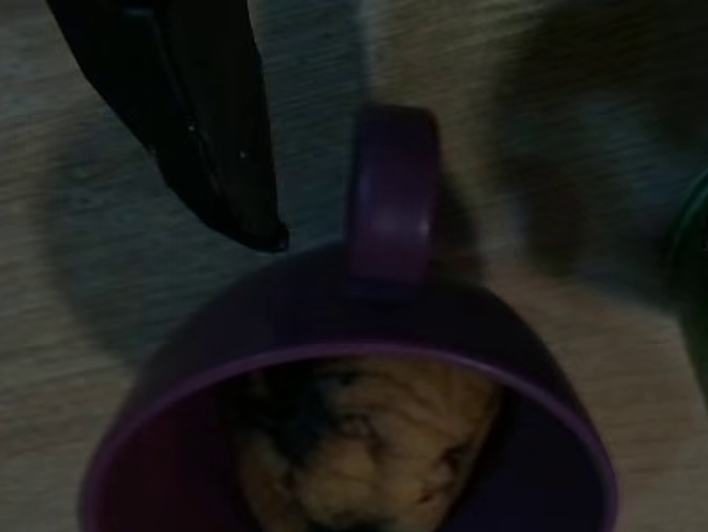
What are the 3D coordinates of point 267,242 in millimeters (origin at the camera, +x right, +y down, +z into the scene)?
(-13, -3, 110)

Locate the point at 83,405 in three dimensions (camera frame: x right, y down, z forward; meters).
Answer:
(-0.075, 0.039, 0.204)

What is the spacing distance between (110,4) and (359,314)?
2.33 inches

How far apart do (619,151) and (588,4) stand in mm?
33

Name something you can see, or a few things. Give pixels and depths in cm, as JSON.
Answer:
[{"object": "purple mug", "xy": [348, 475], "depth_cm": 14.7}]

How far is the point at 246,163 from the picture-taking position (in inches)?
3.84

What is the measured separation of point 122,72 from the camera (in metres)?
0.076

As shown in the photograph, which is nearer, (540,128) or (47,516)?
(540,128)

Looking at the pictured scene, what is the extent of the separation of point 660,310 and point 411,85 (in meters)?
0.089

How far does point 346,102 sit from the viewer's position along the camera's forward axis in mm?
156

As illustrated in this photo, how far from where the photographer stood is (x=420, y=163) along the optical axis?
0.345 ft

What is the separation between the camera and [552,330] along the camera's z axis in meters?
0.184

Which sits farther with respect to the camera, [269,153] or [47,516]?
[47,516]

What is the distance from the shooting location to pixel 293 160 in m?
0.164

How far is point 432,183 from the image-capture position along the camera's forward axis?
0.347 feet

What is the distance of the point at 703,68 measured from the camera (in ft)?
0.481

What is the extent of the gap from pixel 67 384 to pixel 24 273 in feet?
0.116

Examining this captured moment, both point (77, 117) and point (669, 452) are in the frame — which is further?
point (669, 452)
